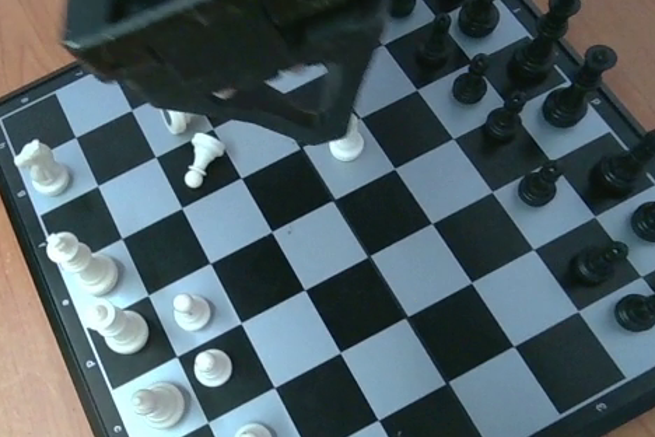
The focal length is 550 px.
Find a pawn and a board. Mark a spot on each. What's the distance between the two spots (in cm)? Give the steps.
Pawn: at (638, 313), depth ≈ 21.8 cm
Board: at (395, 301), depth ≈ 23.8 cm
Difference in the image plane ≈ 9.4 cm
Depth difference = 23.8 - 21.8 = 2.0 cm
Straight-line distance = √(difference in the image plane² + depth difference²) = √(9.4² + 2.0²) = 9.6 cm
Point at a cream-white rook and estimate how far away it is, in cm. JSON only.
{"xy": [94, 271], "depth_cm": 23.8}
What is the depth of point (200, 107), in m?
0.157
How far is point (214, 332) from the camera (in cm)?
24.1
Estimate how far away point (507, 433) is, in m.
0.219
